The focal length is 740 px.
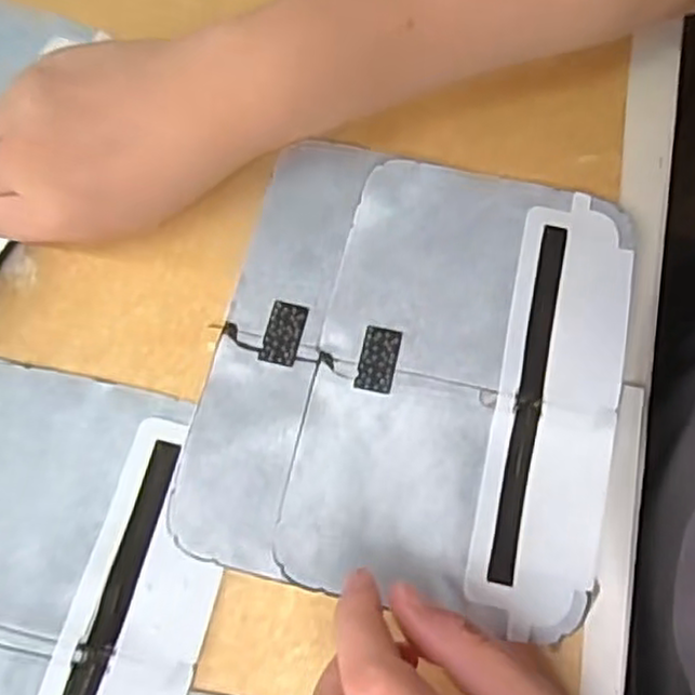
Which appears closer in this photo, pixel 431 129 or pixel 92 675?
pixel 92 675

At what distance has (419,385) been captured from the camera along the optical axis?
322 millimetres

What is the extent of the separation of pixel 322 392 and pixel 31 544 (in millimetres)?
131

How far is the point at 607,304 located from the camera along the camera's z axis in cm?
33.0

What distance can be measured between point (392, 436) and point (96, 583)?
0.13 m

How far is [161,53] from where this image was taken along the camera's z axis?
294mm

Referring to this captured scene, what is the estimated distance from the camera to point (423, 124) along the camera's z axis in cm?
36.0

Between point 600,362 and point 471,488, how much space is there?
8.0cm

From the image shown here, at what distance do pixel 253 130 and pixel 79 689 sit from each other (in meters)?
0.22

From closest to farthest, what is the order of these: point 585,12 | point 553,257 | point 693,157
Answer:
point 585,12
point 553,257
point 693,157

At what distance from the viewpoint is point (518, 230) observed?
1.120 feet

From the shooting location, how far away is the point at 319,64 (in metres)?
0.28

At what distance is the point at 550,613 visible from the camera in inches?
11.64

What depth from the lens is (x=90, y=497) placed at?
12.53 inches

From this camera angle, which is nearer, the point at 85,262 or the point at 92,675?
the point at 92,675

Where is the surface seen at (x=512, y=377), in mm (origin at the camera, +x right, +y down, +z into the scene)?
(74, 12, 322)

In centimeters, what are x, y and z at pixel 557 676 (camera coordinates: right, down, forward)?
(8.3, 12.7, 29.2)

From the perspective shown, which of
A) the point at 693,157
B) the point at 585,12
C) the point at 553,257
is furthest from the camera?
the point at 693,157

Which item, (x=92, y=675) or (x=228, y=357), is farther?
(x=228, y=357)

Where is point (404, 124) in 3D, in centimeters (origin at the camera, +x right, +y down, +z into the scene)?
(3.0, -11.0, 35.9)

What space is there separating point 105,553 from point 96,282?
0.12 m

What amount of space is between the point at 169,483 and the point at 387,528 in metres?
0.09

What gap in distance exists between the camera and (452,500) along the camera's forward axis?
1.017 feet
